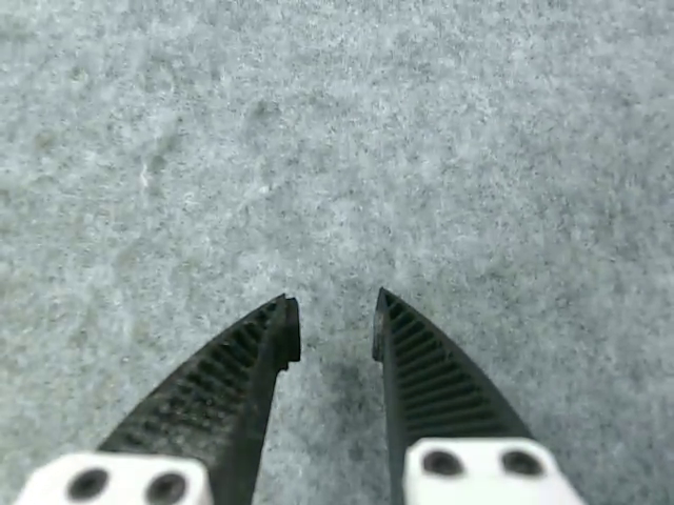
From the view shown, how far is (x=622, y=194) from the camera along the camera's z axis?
15.1cm

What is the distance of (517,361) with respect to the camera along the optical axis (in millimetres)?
141

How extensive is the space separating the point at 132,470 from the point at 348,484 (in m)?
0.08

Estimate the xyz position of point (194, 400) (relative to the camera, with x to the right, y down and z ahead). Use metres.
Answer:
(-0.026, 0.030, 0.092)

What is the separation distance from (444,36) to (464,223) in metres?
0.07

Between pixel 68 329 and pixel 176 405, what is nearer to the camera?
pixel 176 405

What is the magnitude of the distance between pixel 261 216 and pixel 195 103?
4.9 cm

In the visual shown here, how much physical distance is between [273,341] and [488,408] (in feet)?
0.16

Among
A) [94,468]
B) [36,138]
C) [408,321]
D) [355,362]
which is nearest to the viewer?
[94,468]

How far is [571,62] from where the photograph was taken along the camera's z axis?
0.539ft

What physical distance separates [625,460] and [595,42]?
5.29 inches

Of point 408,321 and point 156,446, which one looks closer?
point 156,446

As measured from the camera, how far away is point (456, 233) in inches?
5.95

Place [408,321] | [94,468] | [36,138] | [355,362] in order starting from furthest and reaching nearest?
[36,138], [355,362], [408,321], [94,468]

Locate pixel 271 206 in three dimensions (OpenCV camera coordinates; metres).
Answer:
(-0.019, -0.013, 0.157)

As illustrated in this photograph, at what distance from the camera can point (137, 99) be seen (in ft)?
0.56

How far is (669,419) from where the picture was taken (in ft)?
0.44

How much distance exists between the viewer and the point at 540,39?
6.58 inches

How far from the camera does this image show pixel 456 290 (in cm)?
14.7

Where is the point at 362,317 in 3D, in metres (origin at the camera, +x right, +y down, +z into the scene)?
(0.010, 0.022, 0.146)

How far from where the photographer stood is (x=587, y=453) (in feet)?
0.44

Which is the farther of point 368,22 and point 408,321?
point 368,22

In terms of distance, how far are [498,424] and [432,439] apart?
0.044 feet
